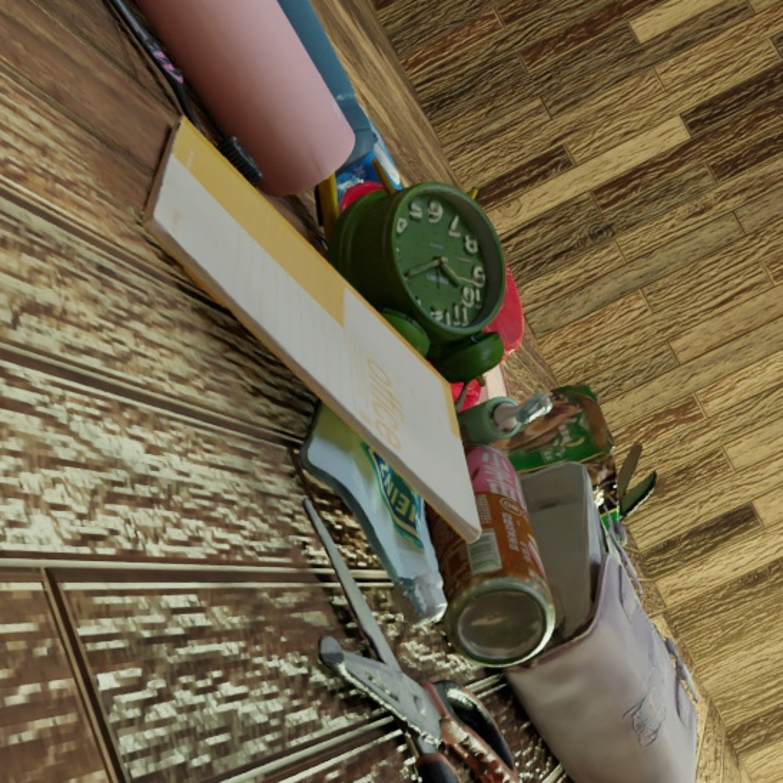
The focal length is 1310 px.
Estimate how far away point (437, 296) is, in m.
0.94
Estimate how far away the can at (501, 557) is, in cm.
73.1
